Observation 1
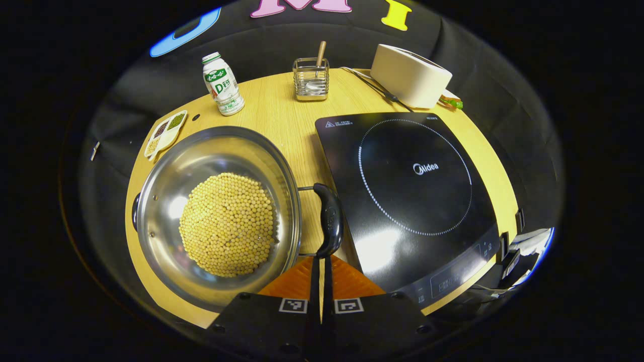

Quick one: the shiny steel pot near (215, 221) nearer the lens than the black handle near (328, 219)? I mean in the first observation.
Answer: nope
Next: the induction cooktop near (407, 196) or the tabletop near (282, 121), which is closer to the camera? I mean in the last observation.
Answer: the induction cooktop
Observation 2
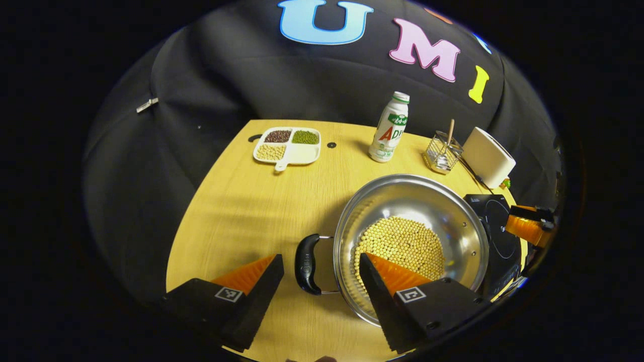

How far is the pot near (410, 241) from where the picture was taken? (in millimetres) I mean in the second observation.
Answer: approx. 239mm
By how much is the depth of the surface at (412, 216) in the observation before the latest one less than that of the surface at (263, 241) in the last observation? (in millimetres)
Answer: 62mm
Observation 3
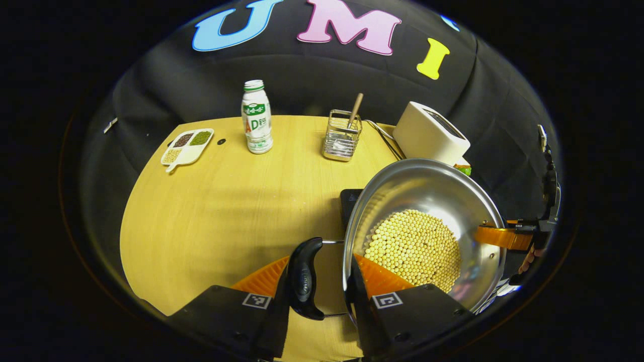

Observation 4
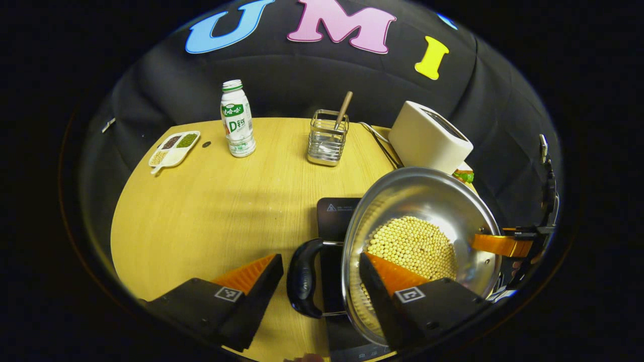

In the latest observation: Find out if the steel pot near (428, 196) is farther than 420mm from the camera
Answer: nope
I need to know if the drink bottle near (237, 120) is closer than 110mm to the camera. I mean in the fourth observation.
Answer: nope
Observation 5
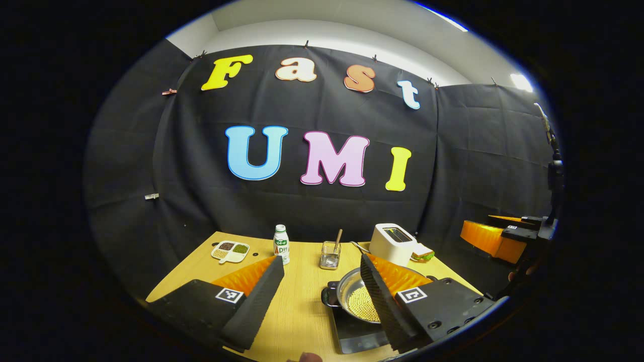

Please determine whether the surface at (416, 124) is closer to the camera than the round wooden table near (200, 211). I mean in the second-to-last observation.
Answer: nope
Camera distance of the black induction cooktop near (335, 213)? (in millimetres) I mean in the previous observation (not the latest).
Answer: approx. 214mm
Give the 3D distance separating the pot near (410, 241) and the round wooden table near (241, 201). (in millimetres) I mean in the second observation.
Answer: approx. 318mm
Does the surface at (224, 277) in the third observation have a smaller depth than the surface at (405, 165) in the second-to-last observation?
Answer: yep
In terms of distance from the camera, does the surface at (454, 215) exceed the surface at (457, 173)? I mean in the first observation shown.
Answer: nope
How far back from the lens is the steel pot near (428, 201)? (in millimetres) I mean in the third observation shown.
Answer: approx. 213mm
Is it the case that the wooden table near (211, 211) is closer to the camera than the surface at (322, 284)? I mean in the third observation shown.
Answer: nope
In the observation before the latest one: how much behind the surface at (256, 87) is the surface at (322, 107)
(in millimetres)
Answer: approx. 110mm
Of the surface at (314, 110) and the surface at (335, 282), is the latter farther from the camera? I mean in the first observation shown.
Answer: nope
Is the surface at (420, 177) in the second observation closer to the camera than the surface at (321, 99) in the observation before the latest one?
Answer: yep
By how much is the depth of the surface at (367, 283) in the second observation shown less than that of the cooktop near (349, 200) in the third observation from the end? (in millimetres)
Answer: 151mm
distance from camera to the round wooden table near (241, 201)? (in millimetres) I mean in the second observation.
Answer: approx. 274mm
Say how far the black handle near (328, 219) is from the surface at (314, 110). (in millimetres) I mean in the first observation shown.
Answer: approx. 284mm
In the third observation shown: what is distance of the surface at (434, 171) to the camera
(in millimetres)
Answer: approx. 186mm
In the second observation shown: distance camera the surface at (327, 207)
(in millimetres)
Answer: approx. 285mm
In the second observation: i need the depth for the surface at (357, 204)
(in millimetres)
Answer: approx. 216mm
